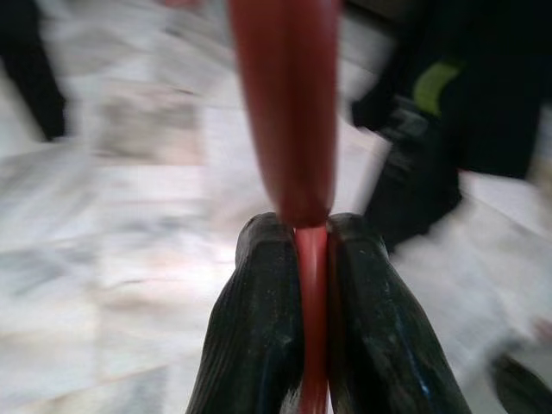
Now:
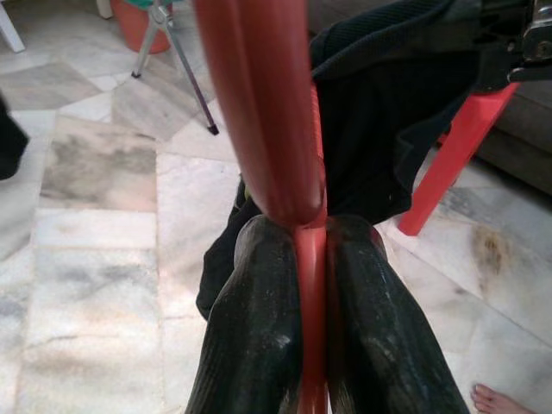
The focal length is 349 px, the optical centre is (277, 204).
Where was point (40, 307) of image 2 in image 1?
[109, 255]
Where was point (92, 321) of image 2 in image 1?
[155, 266]
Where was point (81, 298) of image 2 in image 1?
[144, 247]
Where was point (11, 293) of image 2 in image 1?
[84, 244]
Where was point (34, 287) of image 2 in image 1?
[102, 238]
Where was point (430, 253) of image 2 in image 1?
[486, 191]
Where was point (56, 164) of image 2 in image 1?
[108, 125]
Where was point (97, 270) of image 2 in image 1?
[155, 221]
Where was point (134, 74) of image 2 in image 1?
[169, 31]
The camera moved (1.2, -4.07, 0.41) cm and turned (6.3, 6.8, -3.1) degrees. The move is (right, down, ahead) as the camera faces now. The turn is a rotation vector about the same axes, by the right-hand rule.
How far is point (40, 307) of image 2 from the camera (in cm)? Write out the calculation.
In image 1: (109, 255)
Lens distortion: small
Without the rotation = (109, 255) rotated by (-6.3, -6.8, 3.1) degrees = (46, 289)
Shift in y = 289 − 307 = -18 px
Pixels from centre = 289 − 204 = 85 px
Depth = (focal length × move down − pixels from centre × move ahead) / shift = (349 × (-4.07) − 85 × 0.41) / (-18) = (-1420.43 − 34.85) / (-18) = -1455.28 / (-18) = 80.8 cm
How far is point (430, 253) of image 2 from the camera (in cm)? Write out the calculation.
In image 1: (486, 191)
Lens distortion: small
Without the rotation = (486, 191) rotated by (-6.3, -6.8, 3.1) degrees = (433, 239)
Shift in y = 239 − 253 = -14 px
Pixels from centre = 239 − 204 = 35 px
Depth = (focal length × move down − pixels from centre × move ahead) / shift = (349 × (-4.07) − 35 × 0.41) / (-14) = (-1420.43 − 14.35) / (-14) = -1434.78 / (-14) = 102.5 cm
